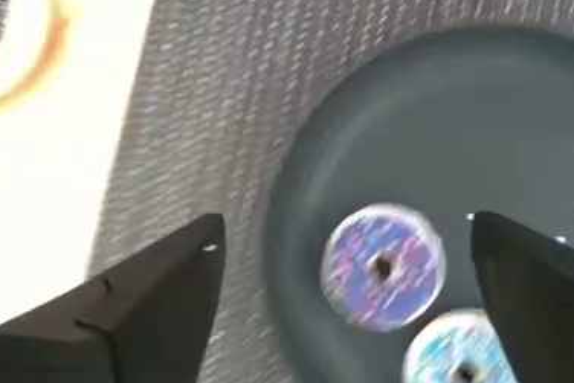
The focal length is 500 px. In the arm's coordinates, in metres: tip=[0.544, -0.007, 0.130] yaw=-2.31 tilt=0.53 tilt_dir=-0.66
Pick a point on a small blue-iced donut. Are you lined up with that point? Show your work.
Small blue-iced donut: at (383, 266)
Going straight down, the gripper lands at: (342, 240)
Offset right in the picture ≈ 0.016 m
Offset up in the picture ≈ -0.011 m
Picture right, in the arm's axes = (cos(yaw), sin(yaw)) = (cos(-2.31), sin(-2.31)) = (-0.674, -0.739)
Picture up, in the arm's axes = (-sin(yaw), cos(yaw)) = (0.739, -0.674)
Move = offset right · picture right + offset up · picture up = 0.016 · (-0.674, -0.739) + (-0.011) · (0.739, -0.674) = (-0.019, -0.004) m
New position = tip + move = (0.544, -0.007) + (-0.019, -0.004) = (0.525, -0.011) m
Distance to move = √((-0.019)² + (-0.004)²) = 0.019 m
Lined up (within 0.02 m)? 0.019 < 0.02, so yes
